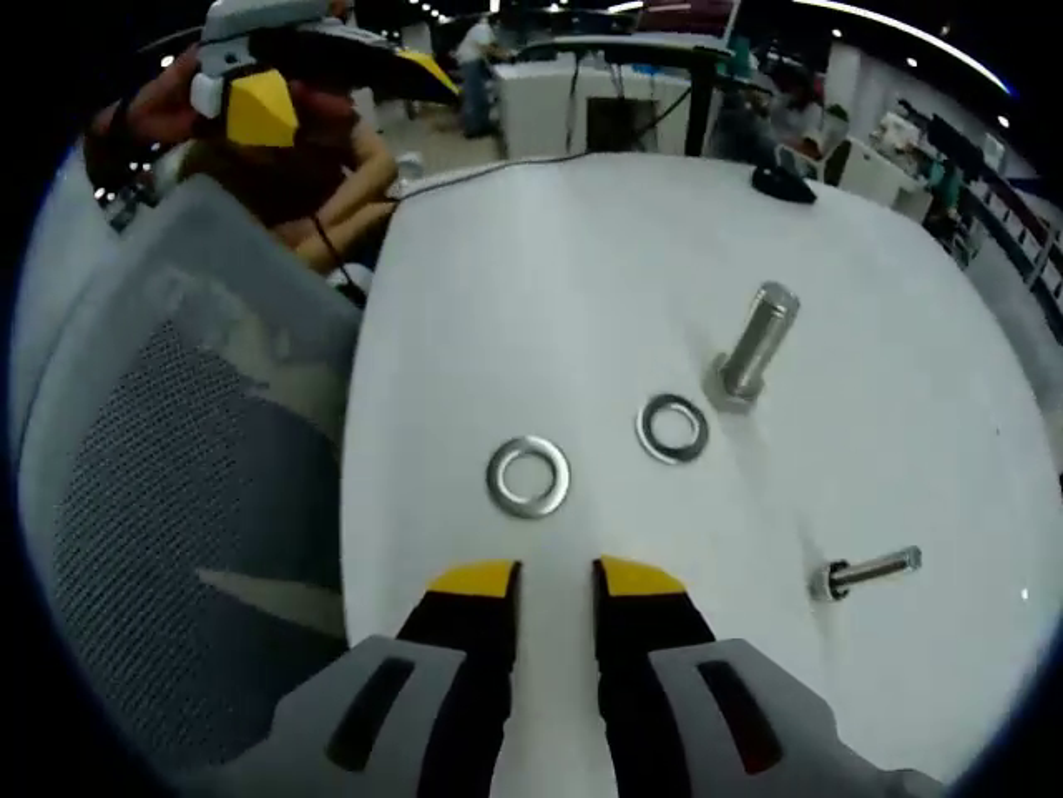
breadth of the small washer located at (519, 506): 1.4 in
